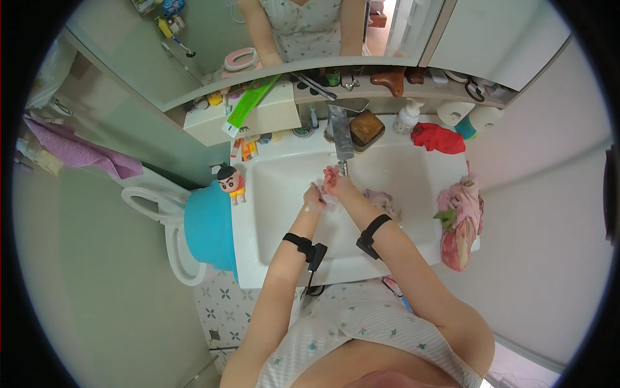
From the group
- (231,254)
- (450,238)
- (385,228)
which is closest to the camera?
(385,228)

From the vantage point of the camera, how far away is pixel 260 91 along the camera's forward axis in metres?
0.300

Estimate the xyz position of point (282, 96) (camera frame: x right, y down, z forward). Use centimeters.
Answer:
(-5.7, -17.1, 30.9)

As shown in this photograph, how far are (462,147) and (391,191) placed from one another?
311mm

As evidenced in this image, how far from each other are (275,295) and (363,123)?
466 mm

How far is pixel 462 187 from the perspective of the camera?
0.491 meters

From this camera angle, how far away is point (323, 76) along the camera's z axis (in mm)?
292

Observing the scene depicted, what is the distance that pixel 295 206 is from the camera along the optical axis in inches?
23.85

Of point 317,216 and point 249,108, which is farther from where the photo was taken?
point 317,216

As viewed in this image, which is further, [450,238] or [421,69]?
[450,238]

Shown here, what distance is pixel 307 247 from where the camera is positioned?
1.459 feet

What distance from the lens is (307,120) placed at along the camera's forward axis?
57.1cm

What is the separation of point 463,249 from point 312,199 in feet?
1.469

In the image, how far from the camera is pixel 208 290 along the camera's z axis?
1.287 meters

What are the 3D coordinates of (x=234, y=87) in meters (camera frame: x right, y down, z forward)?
(-0.153, -0.204, 0.315)

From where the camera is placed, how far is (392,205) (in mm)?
643

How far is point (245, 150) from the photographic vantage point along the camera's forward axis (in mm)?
572

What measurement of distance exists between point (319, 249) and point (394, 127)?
42.9 centimetres

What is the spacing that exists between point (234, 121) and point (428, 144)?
556mm

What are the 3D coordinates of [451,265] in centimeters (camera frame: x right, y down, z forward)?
(38.3, 19.5, 44.0)

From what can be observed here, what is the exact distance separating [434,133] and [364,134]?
23.3 cm

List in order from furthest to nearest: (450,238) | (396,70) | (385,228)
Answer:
(450,238) → (385,228) → (396,70)
